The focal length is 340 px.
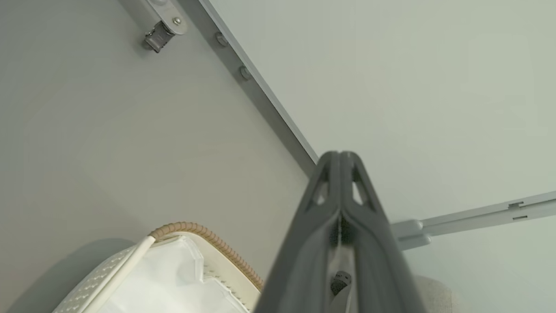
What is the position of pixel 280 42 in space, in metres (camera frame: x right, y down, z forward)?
(0.007, -0.238, 0.691)

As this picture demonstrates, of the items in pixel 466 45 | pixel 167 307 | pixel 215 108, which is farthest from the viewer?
pixel 215 108

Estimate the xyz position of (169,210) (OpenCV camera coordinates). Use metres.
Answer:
(-0.176, 0.089, 0.587)

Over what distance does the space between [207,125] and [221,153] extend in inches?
2.50

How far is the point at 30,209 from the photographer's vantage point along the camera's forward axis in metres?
0.447

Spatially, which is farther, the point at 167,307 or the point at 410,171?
the point at 410,171

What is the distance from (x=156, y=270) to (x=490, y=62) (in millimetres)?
650

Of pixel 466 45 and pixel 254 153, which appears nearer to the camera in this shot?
pixel 466 45

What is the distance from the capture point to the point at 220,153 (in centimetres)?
70.8

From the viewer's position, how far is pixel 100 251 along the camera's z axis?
49.1 cm

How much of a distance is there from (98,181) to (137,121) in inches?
4.72

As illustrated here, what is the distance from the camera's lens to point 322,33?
64.7cm

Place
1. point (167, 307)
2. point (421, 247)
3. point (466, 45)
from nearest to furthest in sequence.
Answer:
point (167, 307), point (466, 45), point (421, 247)

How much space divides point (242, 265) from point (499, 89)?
22.50 inches

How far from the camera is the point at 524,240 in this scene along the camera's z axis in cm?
80.8

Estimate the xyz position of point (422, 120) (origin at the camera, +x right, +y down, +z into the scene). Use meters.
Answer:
(0.318, -0.080, 0.694)

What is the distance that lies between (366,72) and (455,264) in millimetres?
674

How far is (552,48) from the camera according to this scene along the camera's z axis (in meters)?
0.515

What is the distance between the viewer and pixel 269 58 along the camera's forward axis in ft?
2.368

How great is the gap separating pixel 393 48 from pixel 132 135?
0.491 m

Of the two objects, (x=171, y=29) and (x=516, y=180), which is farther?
(x=516, y=180)

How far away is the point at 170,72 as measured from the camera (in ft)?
2.189

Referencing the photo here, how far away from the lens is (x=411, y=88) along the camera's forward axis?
2.151ft
